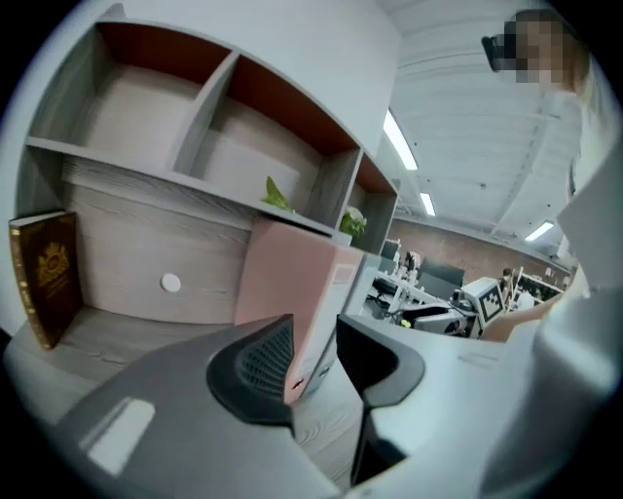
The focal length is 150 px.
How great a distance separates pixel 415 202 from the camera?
12.728 feet

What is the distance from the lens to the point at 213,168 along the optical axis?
0.812ft

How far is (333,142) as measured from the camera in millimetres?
313

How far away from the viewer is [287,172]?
0.349 meters

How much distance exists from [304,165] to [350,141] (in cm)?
13.8

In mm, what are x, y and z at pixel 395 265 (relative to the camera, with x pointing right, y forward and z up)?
(1327, 2186, -310)

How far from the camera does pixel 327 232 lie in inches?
12.20

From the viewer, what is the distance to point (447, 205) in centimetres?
312.1

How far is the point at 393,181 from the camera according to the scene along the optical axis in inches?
18.48

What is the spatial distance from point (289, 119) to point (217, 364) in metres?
0.399

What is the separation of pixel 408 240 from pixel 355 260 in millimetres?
5597

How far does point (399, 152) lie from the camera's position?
166.2cm

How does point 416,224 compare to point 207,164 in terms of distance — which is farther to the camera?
point 416,224

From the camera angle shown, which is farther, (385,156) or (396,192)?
(385,156)

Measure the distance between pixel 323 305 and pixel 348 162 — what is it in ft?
1.050

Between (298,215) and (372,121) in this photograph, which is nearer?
(298,215)

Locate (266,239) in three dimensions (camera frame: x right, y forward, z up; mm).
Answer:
(-90, 271, 14)
